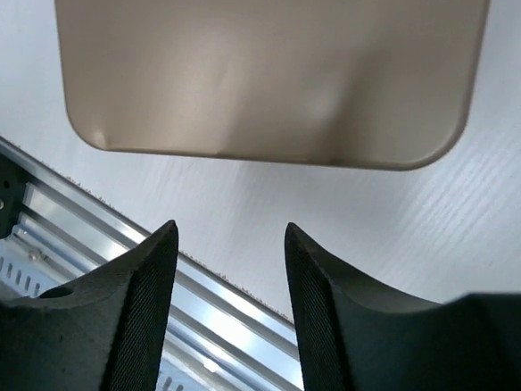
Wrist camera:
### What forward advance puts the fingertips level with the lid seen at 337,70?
About 39 mm.

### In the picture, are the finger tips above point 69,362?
Yes.

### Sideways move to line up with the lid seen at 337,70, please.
Roughly 41 mm to the right for the lid seen at 337,70.

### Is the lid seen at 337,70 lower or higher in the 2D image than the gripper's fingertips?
In the 2D image, the lid seen at 337,70 appears higher than the gripper's fingertips.

